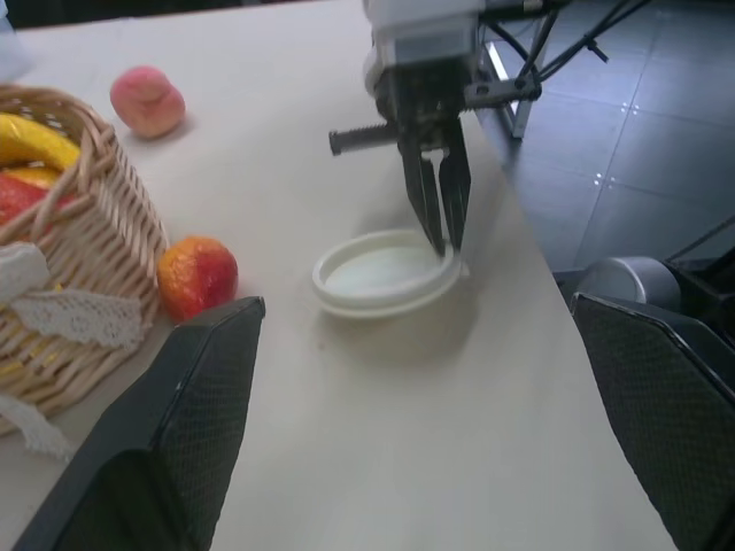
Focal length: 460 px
Tell me how far into the scene pixel (172, 280) sits, measured from the camera.
(A) 265 millimetres (B) 481 millimetres (C) 874 millimetres
A
Let me know the depth of pixel (195, 479).
(A) 29 millimetres (B) 64 millimetres (C) 13 millimetres
B
Checking: how far is pixel (57, 92) from my camera right now?
(A) 523 millimetres (B) 289 millimetres (C) 945 millimetres
B
Depth ordering question: pixel (115, 121) in front of pixel (100, 392) relative to the camera?
(A) No (B) Yes
A
